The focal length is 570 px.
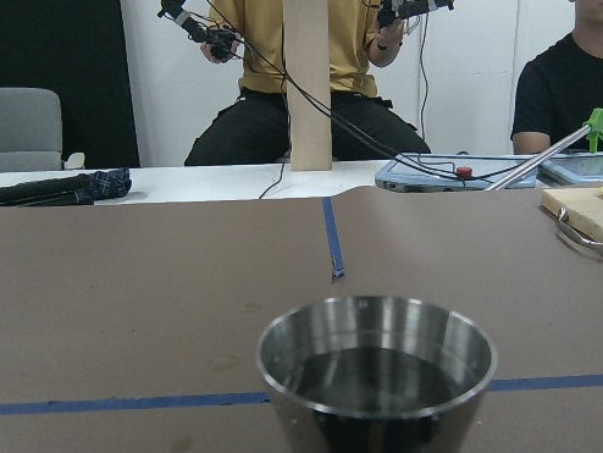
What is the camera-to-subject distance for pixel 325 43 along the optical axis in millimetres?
1211

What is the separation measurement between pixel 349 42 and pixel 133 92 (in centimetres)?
118.3

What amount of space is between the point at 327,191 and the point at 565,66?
0.861 metres

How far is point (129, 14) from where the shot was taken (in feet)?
7.777

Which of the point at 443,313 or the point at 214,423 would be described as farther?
the point at 214,423

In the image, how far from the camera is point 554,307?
0.392m

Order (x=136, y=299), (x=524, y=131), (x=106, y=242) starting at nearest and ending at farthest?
(x=136, y=299) < (x=106, y=242) < (x=524, y=131)

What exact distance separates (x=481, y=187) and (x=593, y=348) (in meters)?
0.698

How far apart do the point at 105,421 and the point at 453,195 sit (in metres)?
0.489

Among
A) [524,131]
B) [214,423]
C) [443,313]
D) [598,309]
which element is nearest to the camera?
[443,313]

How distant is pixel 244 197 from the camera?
1101mm

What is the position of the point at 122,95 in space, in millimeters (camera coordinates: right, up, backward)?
(-722, 528, -2339)

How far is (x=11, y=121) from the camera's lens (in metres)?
2.227

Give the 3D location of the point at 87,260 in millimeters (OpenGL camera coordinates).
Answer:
(-193, -31, -520)

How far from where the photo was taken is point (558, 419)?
278mm

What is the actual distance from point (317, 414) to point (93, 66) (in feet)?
7.876

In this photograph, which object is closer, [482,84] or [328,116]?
[328,116]

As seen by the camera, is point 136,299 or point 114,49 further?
point 114,49

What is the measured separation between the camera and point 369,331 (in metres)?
0.214

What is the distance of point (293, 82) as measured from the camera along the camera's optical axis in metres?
1.228

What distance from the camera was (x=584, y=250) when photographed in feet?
1.600

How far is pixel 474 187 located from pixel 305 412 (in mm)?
918

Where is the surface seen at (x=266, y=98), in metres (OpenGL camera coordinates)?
(-0.099, 0.367, -1.637)
